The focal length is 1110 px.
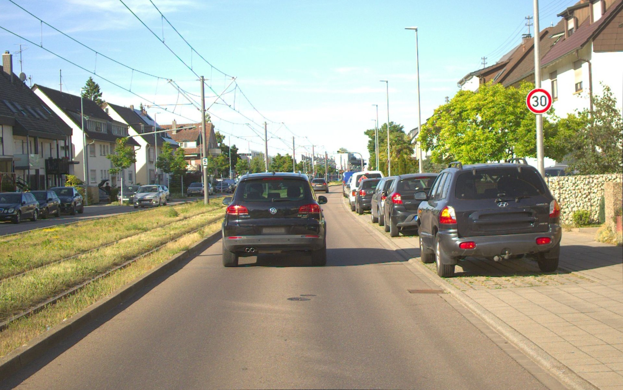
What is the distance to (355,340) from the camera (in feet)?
35.8

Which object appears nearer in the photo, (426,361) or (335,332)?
(426,361)

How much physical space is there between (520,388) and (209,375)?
244 centimetres

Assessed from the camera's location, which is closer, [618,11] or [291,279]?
[291,279]

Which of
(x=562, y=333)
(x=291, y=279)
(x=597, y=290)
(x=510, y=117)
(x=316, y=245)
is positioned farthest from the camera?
(x=510, y=117)

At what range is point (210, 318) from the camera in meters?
12.6

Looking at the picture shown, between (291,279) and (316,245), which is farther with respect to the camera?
(316,245)

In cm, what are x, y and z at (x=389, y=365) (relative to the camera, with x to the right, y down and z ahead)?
(68, 148, 950)

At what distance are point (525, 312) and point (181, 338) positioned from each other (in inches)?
163

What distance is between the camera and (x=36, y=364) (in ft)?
30.2

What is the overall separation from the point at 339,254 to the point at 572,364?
13363mm

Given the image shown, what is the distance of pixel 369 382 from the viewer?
876cm

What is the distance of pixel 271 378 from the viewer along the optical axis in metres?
8.87

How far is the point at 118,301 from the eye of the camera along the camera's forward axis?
1342cm

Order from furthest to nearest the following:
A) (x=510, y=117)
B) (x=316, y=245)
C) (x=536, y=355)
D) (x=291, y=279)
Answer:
(x=510, y=117), (x=316, y=245), (x=291, y=279), (x=536, y=355)

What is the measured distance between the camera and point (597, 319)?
11.8 metres

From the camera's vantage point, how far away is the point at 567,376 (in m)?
8.86

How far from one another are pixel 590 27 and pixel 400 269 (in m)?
35.4

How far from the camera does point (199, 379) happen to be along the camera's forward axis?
872cm

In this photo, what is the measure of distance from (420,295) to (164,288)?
3.73 metres

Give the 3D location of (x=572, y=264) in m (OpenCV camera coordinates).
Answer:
(4.24, 1.17, 17.93)

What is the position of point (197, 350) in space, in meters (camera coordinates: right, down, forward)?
(-1.03, 1.45, 10.21)

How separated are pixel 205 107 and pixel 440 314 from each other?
162ft
